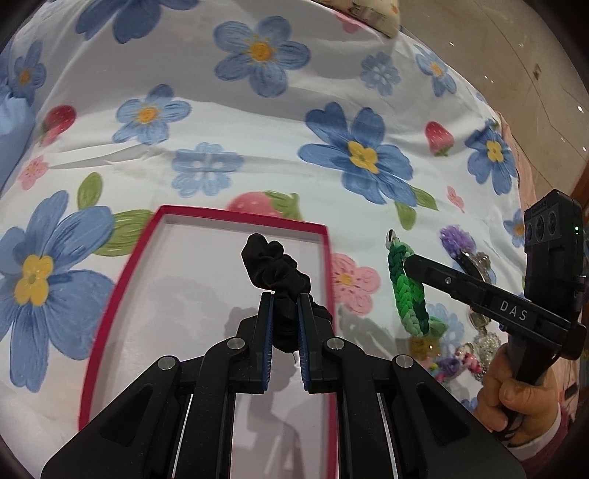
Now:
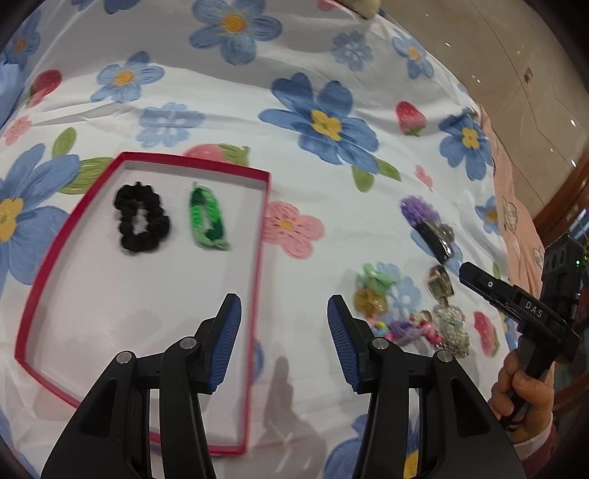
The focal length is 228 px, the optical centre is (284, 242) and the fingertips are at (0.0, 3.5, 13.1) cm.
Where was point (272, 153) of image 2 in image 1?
[321, 199]
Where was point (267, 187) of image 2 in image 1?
[326, 243]
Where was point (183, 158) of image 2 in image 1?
[233, 213]
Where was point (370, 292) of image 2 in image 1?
[426, 339]
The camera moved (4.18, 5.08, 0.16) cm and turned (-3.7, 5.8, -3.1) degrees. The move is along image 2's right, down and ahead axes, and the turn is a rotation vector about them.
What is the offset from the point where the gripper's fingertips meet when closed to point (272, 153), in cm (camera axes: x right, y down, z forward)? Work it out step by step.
Same point in image 1: (321, 199)
Lens distortion: too large to triangulate
Depth ≈ 32.5 cm
Right of the camera ≈ -1.7 cm
Down from the camera ≈ -13.4 cm
Offset = (right, down, depth) − fingertips = (-1.7, -13.4, 32.5) − (0.0, 3.5, 13.1) = (-1.7, -16.9, 19.4) cm
Between the fingers? no
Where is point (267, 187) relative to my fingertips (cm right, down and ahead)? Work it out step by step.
Same point in image 1: (326, 243)
Lens distortion: small
With the camera's turn undone = (326, 243) rotated by (3.7, -5.8, 3.1) degrees = (303, 230)
Shift in y = 230 − 187 = 43 px
Pixels from centre = 230 − 242 = -12 px
Depth = (focal length × move down − pixels from centre × move ahead) ÷ shift = (228 × 5.08 − (-12) × 0.16) ÷ 43 = (1158.24 − (-1.92)) ÷ 43 = 1160.16 ÷ 43 = 27.0 cm
Right of the camera = (x − centre x) × depth ÷ focal length = (267 − 284) × 27.0 ÷ 228 = -2.0 cm
Down from the camera = (y − centre y) × depth ÷ focal length = (187 − 242) × 27.0 ÷ 228 = -6.5 cm
Offset = (right, down, depth) − fingertips = (-2.0, -6.5, 27.0) − (0.0, 3.5, 13.1) = (-2.0, -10.0, 13.9) cm
Between the fingers? no
